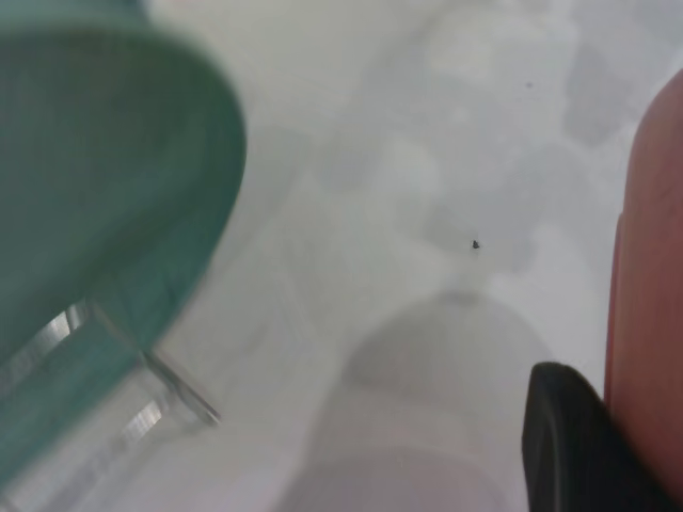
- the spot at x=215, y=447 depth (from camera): 0.288 m
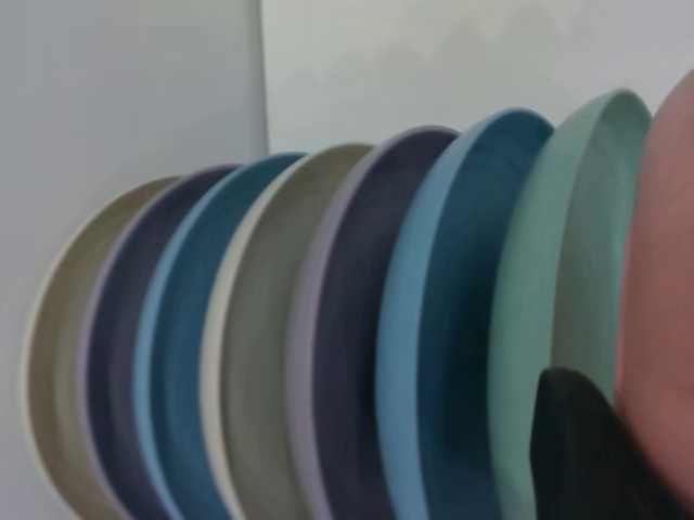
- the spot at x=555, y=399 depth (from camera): 0.115 m
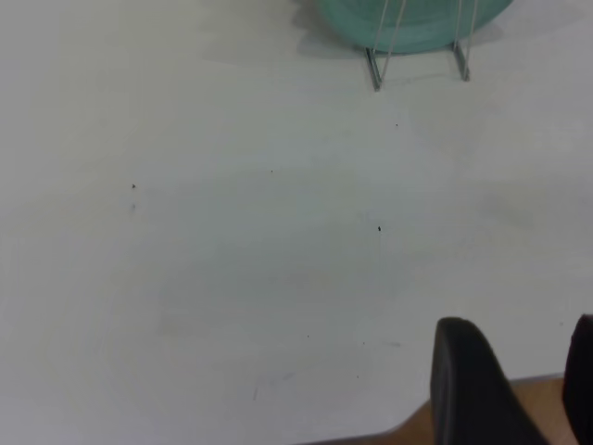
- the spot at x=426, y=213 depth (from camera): 0.481 m
